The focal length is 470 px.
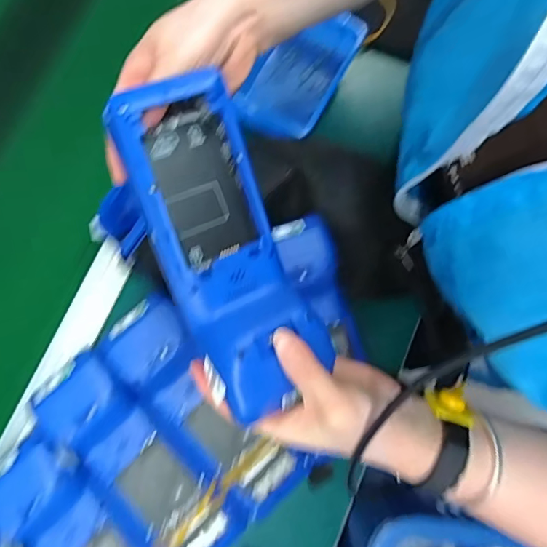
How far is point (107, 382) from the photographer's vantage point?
0.423 meters

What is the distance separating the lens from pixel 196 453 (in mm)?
454

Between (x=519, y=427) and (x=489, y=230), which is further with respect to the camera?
(x=519, y=427)

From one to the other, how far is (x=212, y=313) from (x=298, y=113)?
0.305 metres

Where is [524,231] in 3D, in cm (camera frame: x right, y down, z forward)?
(13.8, -2.4, 27.9)

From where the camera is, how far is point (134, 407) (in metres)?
0.440

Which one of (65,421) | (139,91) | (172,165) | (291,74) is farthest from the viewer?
(291,74)

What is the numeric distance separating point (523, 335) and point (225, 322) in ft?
0.537

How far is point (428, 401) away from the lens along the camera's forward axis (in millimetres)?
340

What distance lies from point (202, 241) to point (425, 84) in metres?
0.183

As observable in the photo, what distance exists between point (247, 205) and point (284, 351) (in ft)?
0.351

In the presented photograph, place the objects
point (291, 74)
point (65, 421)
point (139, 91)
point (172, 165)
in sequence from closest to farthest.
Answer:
point (139, 91) < point (172, 165) < point (65, 421) < point (291, 74)

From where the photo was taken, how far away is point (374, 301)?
1.674 ft

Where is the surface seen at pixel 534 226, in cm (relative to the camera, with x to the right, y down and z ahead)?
(14.1, -2.6, 27.5)

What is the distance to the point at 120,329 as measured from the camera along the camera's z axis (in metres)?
0.433

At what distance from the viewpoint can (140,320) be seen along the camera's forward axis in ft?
1.424

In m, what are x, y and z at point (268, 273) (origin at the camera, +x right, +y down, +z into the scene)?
(-0.005, -0.001, 0.326)

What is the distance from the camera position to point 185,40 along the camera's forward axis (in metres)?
0.297

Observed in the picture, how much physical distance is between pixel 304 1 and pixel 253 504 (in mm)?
429

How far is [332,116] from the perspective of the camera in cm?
57.8

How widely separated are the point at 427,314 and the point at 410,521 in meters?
0.213

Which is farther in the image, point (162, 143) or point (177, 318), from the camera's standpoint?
point (177, 318)
